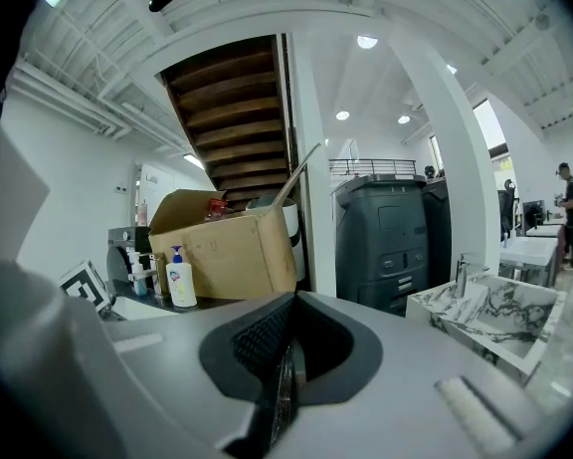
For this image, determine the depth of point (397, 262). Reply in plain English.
Looking through the camera, point (397, 262) is about 690 mm away.
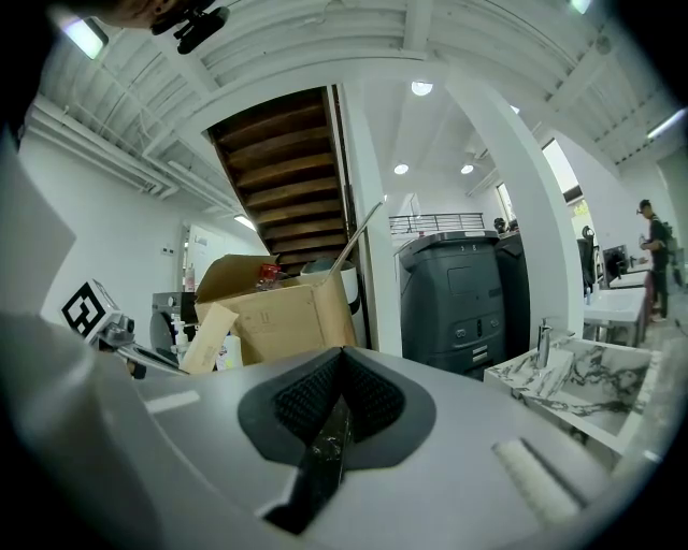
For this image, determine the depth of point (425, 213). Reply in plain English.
Looking through the camera, point (425, 213) is about 5229 mm away.
